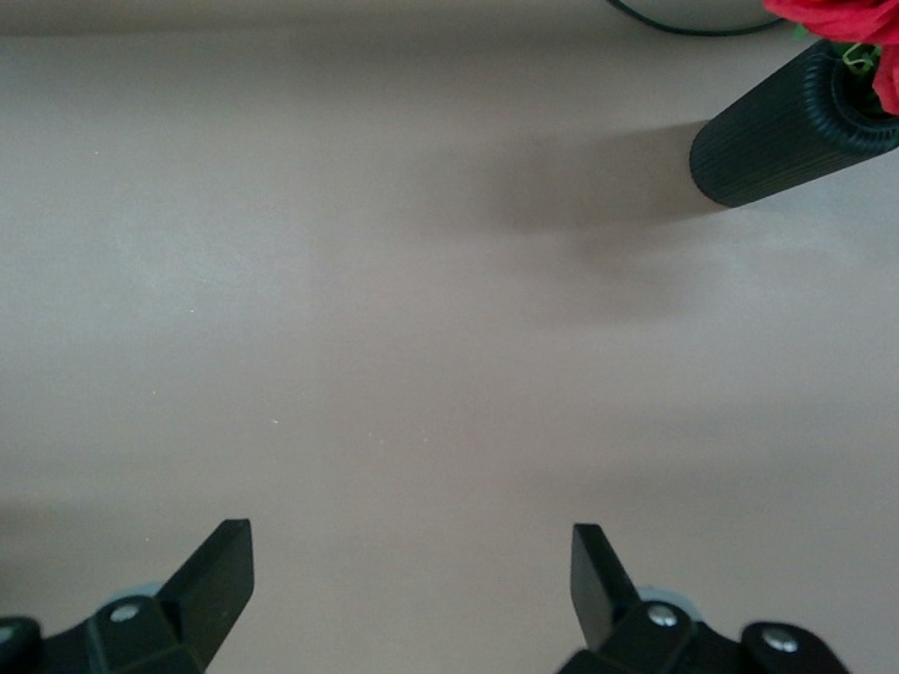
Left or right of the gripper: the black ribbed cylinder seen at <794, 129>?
right

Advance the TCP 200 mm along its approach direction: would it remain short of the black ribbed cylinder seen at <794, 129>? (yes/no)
yes

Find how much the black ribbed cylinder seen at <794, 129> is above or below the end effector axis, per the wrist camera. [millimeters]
up: 187

